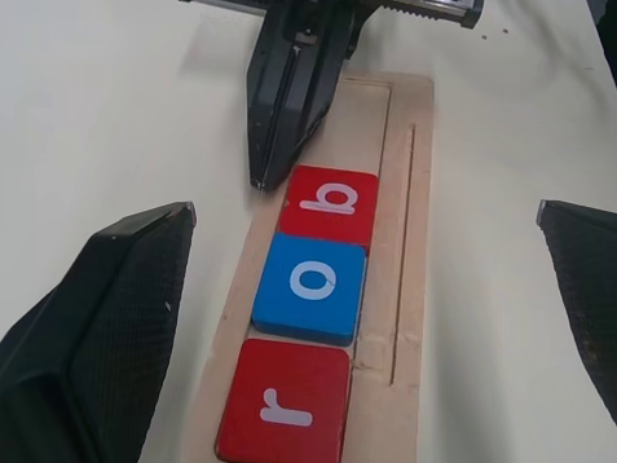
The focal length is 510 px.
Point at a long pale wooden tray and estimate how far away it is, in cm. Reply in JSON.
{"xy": [375, 131], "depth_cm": 20.7}
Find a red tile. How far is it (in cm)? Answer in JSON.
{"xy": [283, 418], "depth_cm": 13.0}
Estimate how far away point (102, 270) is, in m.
0.069
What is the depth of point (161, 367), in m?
0.083
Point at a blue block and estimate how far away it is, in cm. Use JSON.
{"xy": [309, 291], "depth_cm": 15.2}
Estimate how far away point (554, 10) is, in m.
0.280
